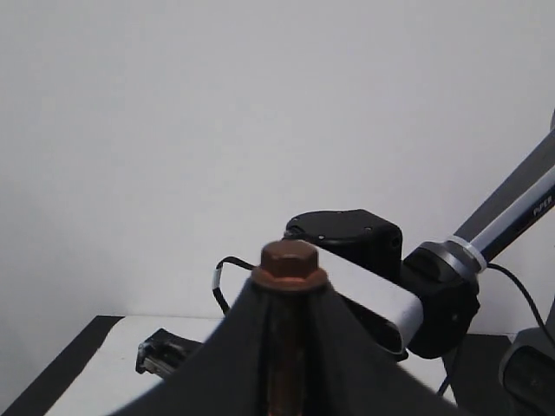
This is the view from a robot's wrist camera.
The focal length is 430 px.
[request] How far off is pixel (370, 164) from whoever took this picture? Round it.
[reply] Maybe 65 cm.
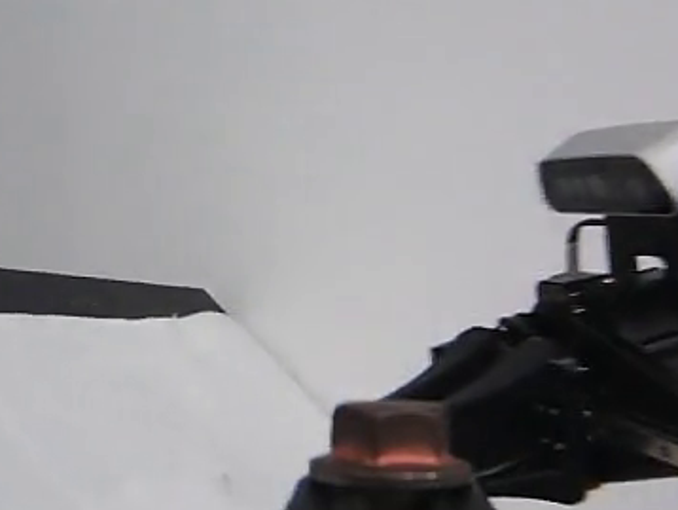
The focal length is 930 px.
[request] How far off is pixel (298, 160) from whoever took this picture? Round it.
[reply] Maybe 86 cm.
